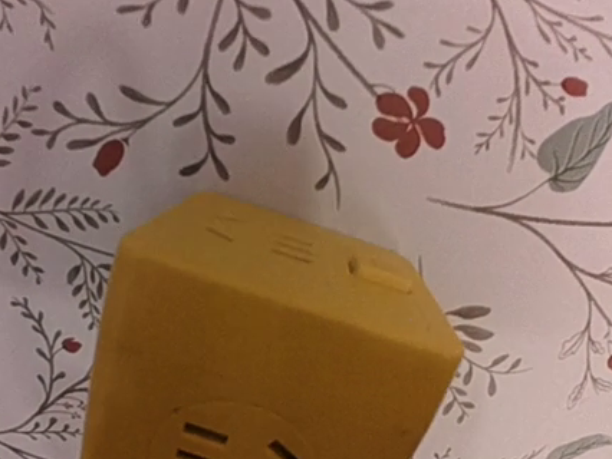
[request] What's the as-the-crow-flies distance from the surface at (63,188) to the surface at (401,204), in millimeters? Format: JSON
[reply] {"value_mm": 93}
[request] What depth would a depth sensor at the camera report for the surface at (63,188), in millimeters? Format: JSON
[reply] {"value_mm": 127}
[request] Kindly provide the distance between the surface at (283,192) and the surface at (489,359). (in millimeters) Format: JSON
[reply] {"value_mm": 77}
